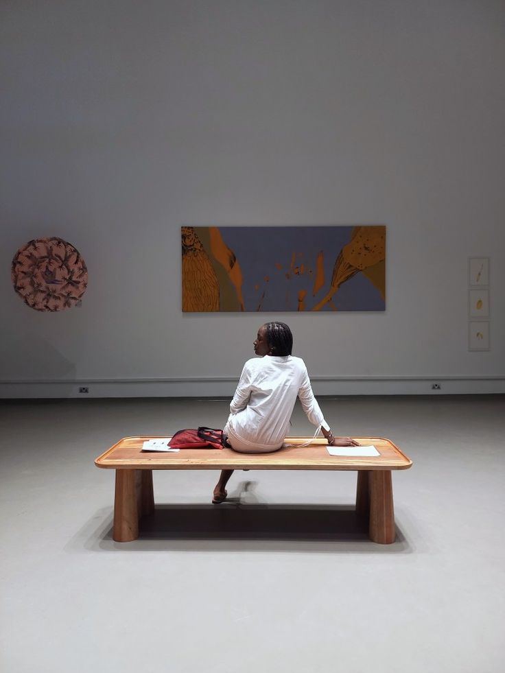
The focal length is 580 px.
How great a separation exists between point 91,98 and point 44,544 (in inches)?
266

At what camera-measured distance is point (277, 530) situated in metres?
3.22

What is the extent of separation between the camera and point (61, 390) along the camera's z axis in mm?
8086

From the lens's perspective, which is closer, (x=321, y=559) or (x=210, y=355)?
(x=321, y=559)

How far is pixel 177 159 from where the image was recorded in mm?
8039

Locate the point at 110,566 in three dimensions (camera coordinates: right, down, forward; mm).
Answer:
(-685, 1112, 2783)

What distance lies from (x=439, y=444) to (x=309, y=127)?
16.0 ft

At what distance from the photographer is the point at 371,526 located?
10.1 ft

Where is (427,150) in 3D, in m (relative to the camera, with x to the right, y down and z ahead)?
(2.46, -2.61, 8.08)

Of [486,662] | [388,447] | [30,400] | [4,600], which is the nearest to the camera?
[486,662]

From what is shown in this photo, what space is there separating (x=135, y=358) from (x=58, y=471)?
368cm

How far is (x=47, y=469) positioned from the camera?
178 inches

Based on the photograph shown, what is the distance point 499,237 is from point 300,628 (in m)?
7.29

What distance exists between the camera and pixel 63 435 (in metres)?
5.78

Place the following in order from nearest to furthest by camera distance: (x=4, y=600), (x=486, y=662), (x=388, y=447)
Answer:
(x=486, y=662), (x=4, y=600), (x=388, y=447)

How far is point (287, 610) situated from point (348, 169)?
6799mm

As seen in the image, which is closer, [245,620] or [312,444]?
[245,620]

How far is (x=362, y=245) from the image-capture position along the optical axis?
8062 mm

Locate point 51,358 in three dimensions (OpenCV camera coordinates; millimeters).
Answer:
(-2823, 309, 8094)

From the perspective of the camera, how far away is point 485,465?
4570 millimetres

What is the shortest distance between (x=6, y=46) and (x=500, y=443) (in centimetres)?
804

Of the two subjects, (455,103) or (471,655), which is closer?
(471,655)

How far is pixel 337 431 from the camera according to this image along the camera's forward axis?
5699mm
